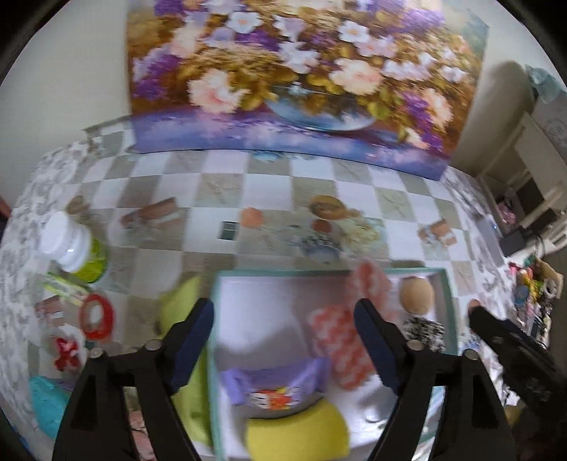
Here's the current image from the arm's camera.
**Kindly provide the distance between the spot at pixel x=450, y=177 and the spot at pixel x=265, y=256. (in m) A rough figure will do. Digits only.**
0.46

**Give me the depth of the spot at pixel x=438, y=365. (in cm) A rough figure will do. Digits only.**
6

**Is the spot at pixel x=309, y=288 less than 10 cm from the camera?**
no

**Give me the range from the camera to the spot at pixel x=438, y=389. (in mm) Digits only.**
169

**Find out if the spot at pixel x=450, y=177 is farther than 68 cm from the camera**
no

